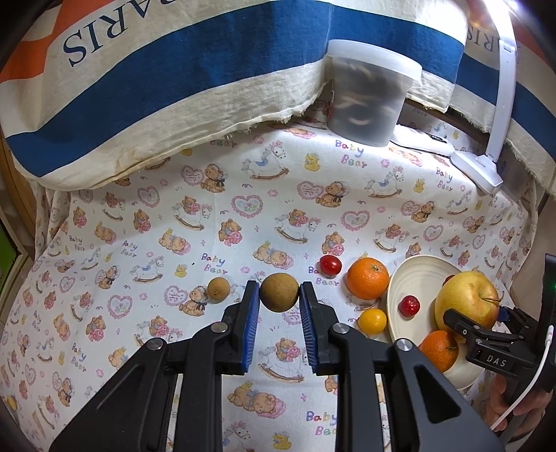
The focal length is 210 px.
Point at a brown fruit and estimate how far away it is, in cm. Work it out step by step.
Pixel: (279, 291)
Endpoints: (279, 272), (279, 312)
Size in pixels = 312 − 272 = 40 px
True size ≈ 2.3 cm
Distance = focal length × true size ÷ size in pixels = 210 × 2.3 ÷ 40 = 12.1 cm
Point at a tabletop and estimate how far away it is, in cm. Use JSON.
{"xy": [243, 209], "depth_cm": 25.0}
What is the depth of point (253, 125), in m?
0.17
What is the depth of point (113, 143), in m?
0.14
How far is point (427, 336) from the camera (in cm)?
16.5
